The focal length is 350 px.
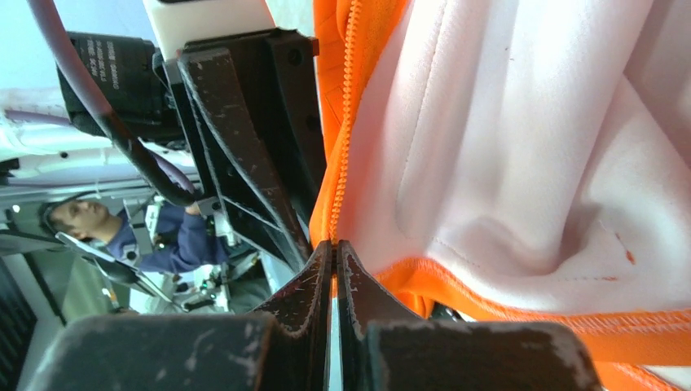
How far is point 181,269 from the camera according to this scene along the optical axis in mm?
1429

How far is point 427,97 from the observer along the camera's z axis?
0.161 meters

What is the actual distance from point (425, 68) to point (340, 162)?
0.057 metres

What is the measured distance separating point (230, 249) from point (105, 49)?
1548mm

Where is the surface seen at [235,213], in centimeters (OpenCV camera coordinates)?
(-6.2, 0.9, 19.7)

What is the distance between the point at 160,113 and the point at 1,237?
2.618ft

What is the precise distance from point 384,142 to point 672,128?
105 millimetres

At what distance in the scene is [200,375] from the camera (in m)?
0.030

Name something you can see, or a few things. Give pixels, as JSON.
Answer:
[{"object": "orange zipper tape", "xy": [347, 98]}]

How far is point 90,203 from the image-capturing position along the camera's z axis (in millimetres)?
785

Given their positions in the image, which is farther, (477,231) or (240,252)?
(240,252)

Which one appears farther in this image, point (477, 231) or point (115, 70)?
point (115, 70)

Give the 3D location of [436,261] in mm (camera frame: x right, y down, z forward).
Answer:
(48, 33, 187)

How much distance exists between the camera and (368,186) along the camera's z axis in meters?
0.175

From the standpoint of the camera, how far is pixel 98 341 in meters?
0.032

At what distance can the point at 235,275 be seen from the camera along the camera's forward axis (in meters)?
3.004

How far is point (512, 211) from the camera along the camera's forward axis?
15.9 centimetres

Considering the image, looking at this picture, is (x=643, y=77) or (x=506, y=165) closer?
(x=643, y=77)
